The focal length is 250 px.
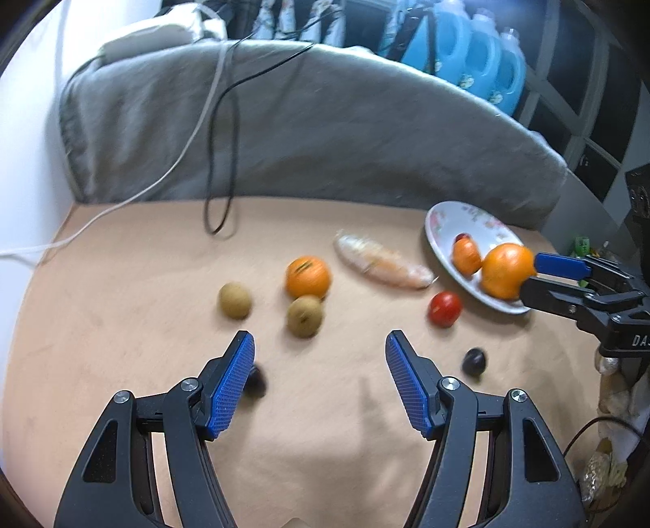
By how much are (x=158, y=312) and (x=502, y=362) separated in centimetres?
31.1

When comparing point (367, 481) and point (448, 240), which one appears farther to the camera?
point (448, 240)

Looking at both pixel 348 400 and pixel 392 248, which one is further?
pixel 392 248

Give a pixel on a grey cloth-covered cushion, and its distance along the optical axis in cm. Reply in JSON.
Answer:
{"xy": [325, 134], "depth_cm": 24.1}

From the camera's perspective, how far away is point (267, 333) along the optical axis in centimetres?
17.7

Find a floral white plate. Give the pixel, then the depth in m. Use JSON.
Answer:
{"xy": [442, 227], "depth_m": 0.284}

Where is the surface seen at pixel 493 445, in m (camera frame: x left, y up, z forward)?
(-0.059, -0.061, 0.054)

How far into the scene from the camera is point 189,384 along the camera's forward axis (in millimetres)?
72

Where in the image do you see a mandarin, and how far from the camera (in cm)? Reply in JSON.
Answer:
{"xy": [307, 277], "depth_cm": 18.6}

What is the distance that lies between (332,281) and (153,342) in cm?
15.8

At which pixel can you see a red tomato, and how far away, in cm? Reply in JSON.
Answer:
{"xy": [445, 308], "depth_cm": 19.4}

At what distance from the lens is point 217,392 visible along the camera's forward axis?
2.80 inches

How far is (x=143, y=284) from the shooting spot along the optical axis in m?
0.179

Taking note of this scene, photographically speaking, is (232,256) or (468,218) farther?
(468,218)

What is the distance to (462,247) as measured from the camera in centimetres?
23.9

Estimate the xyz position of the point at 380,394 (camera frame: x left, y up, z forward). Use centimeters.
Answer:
(-4.2, -8.8, 15.7)

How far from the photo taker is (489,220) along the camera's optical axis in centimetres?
30.1

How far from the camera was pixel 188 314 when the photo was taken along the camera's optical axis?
17.2cm

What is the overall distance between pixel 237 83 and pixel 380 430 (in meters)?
0.311

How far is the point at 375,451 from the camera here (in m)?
0.127

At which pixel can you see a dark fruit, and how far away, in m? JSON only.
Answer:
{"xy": [474, 361], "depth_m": 0.168}

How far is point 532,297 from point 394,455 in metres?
0.131
